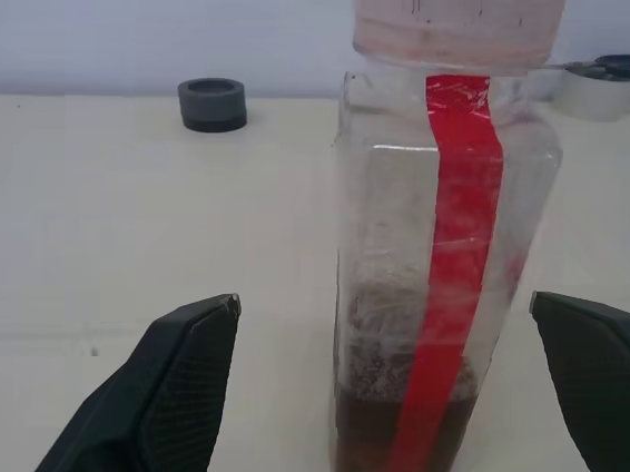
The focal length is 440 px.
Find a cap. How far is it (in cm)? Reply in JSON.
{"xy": [212, 102], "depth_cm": 41.1}
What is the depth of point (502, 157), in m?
0.082
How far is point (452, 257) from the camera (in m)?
0.096
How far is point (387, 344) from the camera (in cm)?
11.2
